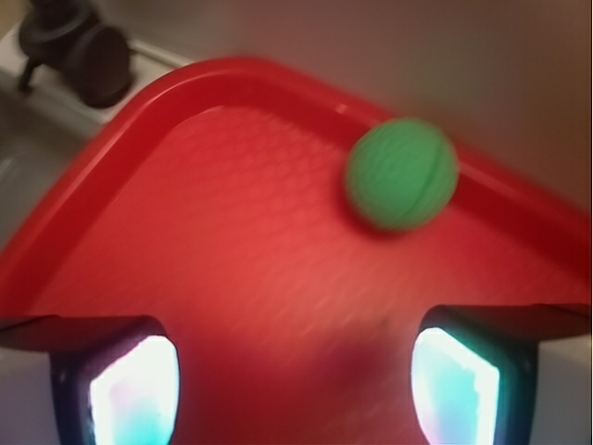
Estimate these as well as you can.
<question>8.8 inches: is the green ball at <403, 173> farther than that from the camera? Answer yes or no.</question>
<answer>No.</answer>
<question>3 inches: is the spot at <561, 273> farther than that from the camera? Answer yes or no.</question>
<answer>Yes.</answer>
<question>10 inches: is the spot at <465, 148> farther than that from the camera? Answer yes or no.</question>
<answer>No.</answer>
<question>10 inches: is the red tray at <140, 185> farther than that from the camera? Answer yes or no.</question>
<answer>No.</answer>
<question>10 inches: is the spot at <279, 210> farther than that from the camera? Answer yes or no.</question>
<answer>No.</answer>
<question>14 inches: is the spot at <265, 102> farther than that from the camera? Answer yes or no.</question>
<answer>No.</answer>
